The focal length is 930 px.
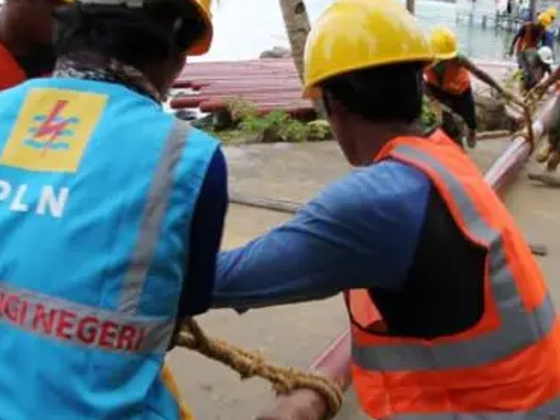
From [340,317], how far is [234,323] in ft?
2.10

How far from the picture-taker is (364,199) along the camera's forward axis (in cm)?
195

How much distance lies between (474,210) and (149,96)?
749 millimetres

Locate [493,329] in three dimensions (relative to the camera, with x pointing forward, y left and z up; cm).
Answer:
(205, -45, -26)

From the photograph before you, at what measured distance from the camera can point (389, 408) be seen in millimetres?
2187

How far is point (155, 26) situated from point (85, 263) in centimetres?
53

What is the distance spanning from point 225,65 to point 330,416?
15411mm

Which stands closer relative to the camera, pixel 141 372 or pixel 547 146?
pixel 141 372

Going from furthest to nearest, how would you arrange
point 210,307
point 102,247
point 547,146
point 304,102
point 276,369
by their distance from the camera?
point 304,102 → point 547,146 → point 276,369 → point 210,307 → point 102,247

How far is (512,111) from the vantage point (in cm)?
1244

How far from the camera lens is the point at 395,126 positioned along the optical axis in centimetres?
222

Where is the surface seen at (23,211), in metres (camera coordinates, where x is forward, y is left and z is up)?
(1.55, 0.44, 0.00)

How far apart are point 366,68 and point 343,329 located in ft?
10.5

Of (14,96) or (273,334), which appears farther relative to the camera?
(273,334)

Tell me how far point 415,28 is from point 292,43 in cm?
903

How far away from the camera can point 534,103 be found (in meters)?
10.5

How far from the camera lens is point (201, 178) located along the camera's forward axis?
161cm

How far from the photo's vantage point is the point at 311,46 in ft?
7.36

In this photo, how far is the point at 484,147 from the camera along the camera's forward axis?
1109 centimetres

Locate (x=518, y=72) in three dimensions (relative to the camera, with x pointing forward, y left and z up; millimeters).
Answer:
(14756, -3592, 2098)

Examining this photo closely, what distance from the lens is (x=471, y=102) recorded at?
353 inches

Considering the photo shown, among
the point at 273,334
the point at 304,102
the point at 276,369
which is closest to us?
the point at 276,369

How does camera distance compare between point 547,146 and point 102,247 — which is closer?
point 102,247
